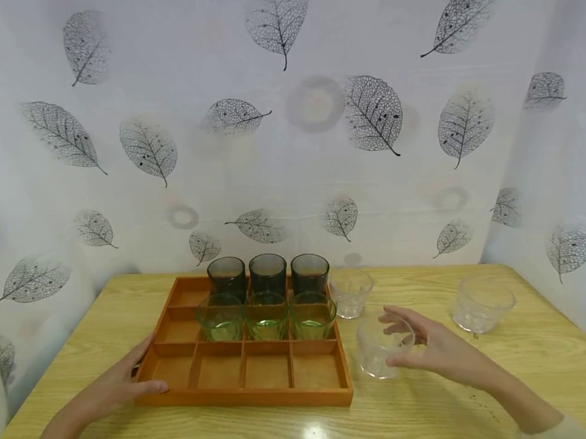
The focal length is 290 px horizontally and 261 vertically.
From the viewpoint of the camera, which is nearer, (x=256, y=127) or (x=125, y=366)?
(x=125, y=366)

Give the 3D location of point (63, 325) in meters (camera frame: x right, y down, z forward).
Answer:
(-0.469, 0.241, 0.544)

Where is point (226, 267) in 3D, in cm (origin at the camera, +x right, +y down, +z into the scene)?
(-14.4, 11.5, 60.8)

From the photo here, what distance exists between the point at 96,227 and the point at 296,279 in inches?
19.12

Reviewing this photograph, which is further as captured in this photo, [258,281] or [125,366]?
[258,281]

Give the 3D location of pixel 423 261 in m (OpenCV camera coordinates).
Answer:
(0.310, 0.111, 0.731)

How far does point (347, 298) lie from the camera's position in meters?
0.643

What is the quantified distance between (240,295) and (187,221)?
21.9 cm

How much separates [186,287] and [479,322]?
613 mm

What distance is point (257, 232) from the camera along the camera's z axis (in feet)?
2.195

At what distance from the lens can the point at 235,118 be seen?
1.689ft

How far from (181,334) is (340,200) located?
0.449m

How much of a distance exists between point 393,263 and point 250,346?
41.3cm

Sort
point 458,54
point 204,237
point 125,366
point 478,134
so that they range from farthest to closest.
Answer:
point 204,237 → point 478,134 → point 458,54 → point 125,366

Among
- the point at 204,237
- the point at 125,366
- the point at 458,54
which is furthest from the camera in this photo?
the point at 204,237

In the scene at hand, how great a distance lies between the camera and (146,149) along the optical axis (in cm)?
52.5

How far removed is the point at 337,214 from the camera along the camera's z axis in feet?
2.141

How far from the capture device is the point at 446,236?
699mm

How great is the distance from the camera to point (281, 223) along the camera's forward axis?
648 mm

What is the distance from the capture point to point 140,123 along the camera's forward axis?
497 mm

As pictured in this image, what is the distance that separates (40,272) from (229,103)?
51.6 cm

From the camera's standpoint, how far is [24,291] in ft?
1.603

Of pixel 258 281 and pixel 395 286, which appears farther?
pixel 395 286
